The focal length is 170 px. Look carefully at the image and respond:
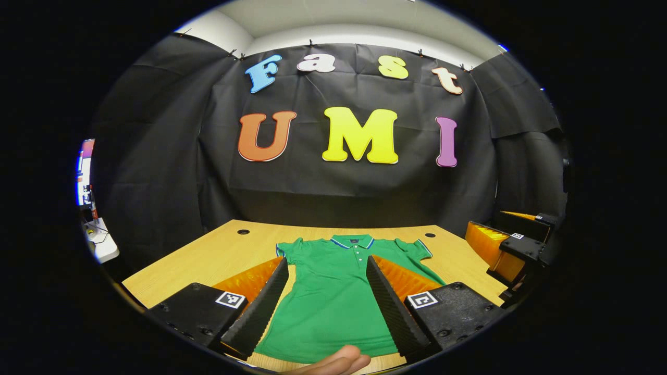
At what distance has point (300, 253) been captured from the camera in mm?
484

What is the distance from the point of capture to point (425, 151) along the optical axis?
0.685m

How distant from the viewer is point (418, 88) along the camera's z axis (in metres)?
0.700

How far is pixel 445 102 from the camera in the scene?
669mm

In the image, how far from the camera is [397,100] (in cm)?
70.3

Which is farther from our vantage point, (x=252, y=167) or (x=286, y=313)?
(x=252, y=167)

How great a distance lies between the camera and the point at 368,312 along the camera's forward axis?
24.2cm

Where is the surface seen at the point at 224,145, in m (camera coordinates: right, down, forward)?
(-0.554, -0.280, 0.699)

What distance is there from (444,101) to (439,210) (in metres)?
0.730

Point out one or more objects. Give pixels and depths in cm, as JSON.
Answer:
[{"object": "wooden table", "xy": [219, 255], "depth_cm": 39.3}, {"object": "green polo shirt", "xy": [333, 291], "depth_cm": 31.2}]

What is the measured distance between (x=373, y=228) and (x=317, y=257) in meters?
0.354

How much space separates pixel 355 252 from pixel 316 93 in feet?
2.778

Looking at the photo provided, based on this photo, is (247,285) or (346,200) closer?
(247,285)

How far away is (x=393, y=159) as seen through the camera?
0.710 metres

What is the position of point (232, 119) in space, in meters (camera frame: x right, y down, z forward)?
(-0.543, -0.452, 0.703)

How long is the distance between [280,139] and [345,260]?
646 mm

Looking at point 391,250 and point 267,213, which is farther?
point 267,213

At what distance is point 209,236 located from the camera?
50.0cm
